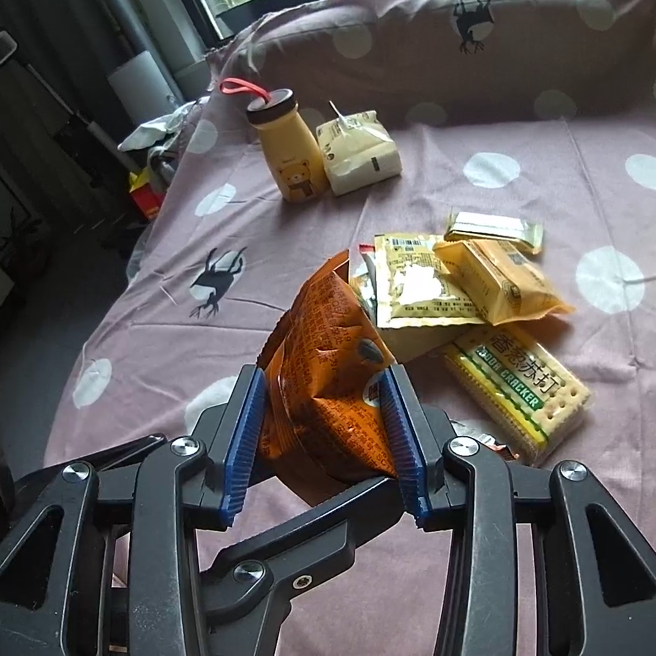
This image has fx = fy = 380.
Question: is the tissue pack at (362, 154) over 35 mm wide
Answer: yep

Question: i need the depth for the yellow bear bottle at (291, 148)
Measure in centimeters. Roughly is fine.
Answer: Looks like 43 cm.

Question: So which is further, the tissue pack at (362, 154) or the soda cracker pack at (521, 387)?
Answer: Looks like the tissue pack.

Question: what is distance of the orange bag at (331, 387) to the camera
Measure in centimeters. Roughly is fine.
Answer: Close to 11 cm.

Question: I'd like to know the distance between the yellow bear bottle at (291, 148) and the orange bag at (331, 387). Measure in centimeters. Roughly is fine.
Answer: 38 cm or so.

